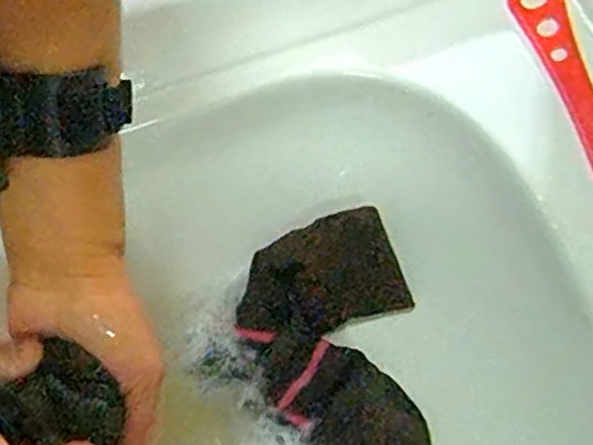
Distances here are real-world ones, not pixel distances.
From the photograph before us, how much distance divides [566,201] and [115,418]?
0.267 m

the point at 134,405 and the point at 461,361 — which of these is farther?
the point at 461,361

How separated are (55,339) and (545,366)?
0.876 feet

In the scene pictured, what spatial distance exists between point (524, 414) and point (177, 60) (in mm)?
289

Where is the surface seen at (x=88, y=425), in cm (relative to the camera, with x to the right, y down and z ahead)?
(-9.6, 9.3, 32.4)

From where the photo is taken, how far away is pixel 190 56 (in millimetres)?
428

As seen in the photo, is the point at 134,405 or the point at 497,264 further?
the point at 497,264

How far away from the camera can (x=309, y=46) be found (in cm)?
43.0

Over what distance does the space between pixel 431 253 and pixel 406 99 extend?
95mm

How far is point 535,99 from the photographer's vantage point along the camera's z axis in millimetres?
428

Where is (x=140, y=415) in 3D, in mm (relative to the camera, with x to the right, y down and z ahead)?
(-75, 92, 338)

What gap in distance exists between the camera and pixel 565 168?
1.361ft

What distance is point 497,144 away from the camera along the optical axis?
16.47 inches

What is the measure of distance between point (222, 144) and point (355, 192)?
89 mm

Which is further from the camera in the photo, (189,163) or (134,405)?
(189,163)

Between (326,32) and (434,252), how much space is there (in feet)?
0.488

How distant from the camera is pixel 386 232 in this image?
452mm

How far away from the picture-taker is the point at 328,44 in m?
0.429

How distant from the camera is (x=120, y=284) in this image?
1.079ft

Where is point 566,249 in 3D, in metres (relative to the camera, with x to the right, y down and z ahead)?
(0.145, 0.014, 0.406)

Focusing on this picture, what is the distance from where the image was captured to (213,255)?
0.466 metres
